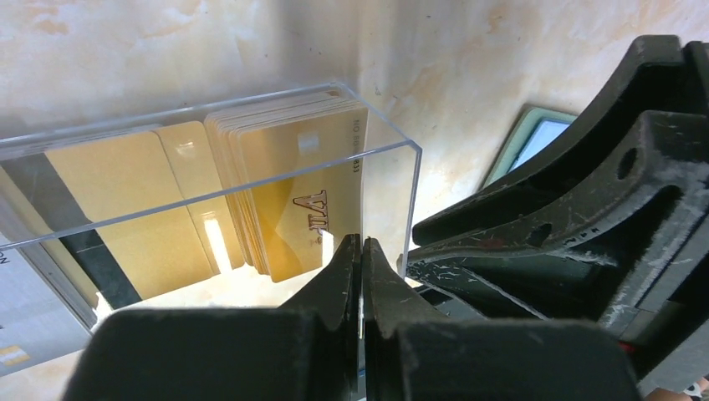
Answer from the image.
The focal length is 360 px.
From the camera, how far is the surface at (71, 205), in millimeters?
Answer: 134
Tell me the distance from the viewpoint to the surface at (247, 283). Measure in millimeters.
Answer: 219
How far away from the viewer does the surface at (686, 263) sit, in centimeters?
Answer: 8.4
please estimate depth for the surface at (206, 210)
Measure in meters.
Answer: 0.161
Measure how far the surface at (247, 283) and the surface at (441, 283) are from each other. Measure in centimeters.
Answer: 11.9
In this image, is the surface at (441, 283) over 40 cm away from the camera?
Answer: No.
